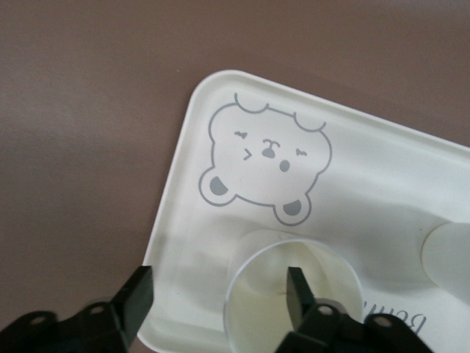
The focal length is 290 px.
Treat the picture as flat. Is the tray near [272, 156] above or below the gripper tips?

above

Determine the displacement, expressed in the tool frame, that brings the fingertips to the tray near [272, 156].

0.038 m right, 0.075 m up, 0.069 m forward

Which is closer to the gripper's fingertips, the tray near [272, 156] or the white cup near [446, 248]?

tray

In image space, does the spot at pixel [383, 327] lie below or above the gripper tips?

below

